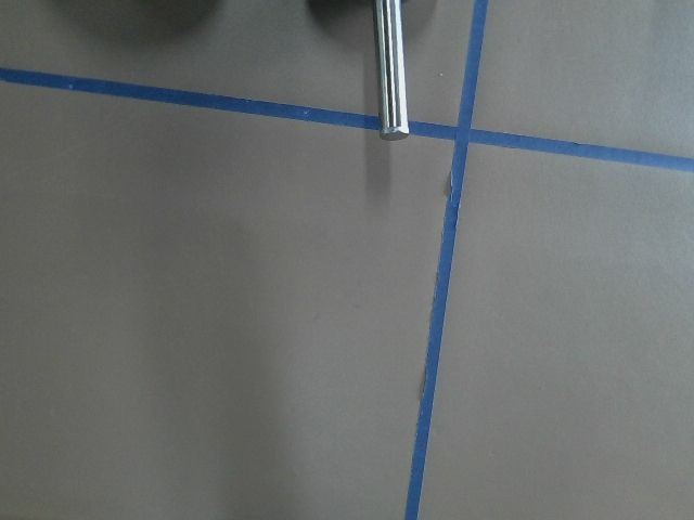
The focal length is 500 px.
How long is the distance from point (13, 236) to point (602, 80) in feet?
1.481

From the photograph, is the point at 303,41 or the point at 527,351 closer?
the point at 303,41

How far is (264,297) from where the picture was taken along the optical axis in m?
0.376

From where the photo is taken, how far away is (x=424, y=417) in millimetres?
388

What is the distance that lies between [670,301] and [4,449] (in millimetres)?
522

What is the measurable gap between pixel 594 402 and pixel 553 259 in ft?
0.390

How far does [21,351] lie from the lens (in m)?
0.370

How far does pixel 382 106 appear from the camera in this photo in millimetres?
318

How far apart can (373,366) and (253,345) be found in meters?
0.093

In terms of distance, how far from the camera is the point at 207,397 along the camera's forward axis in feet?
1.243

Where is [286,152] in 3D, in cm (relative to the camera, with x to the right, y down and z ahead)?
(-4.5, -7.8, 37.0)

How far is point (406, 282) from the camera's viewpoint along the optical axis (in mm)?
380

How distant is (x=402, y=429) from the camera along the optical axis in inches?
15.28

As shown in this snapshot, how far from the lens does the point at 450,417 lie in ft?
1.277

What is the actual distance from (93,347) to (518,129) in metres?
0.357

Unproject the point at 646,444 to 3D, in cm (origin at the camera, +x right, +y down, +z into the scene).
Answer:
(23.8, 14.9, 39.9)

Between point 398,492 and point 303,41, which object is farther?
point 398,492

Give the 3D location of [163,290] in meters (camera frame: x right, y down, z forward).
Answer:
(-0.137, 0.024, 0.372)

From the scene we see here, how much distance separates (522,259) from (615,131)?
120 millimetres

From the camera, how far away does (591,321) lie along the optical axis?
0.390m
